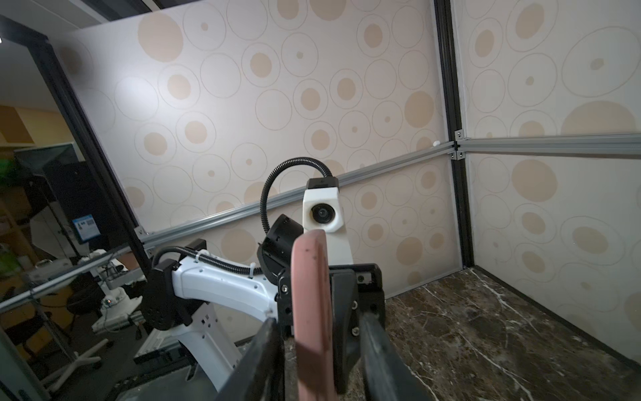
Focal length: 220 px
**Follow the gripper's pointing line: does it get within 4cm of the case at (312,294)? Write 1 for yes and 0 for no.**
1

**Work out how far the case at (312,294) is from the camera's viewpoint.**
about 9.0cm

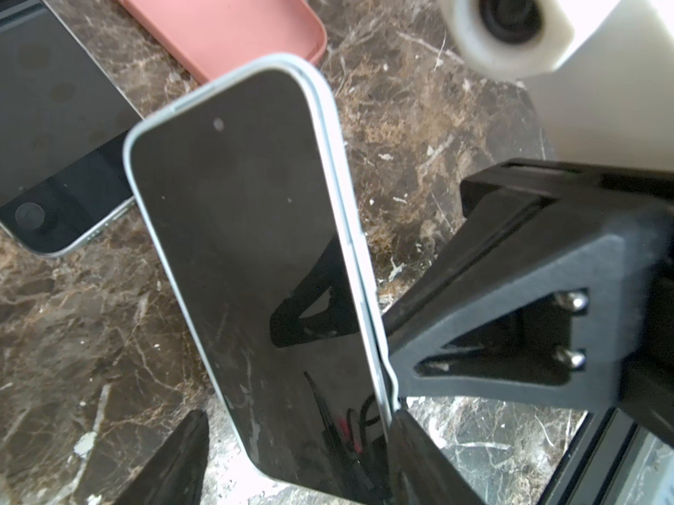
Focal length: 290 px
**Work out how far the empty pink case at (240,31) is from the camera's viewpoint.**
about 15.8cm

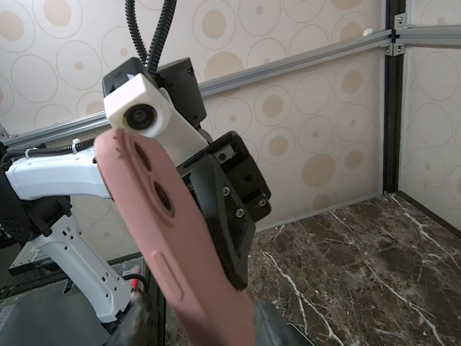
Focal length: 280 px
**Work out how far the case at (179,255) is from the camera's viewpoint.**
about 10.2cm

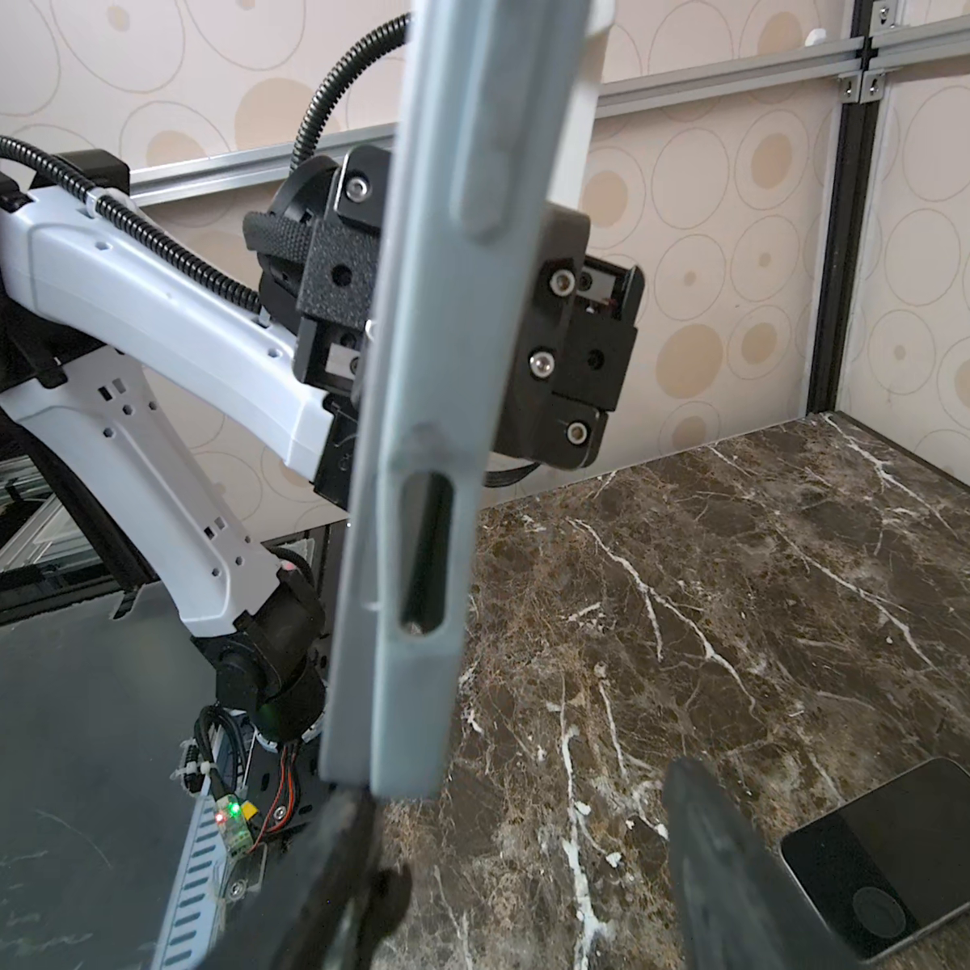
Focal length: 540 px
**Work out how far the round button at (880,913) is from the camera's viewpoint.**
about 32.5cm

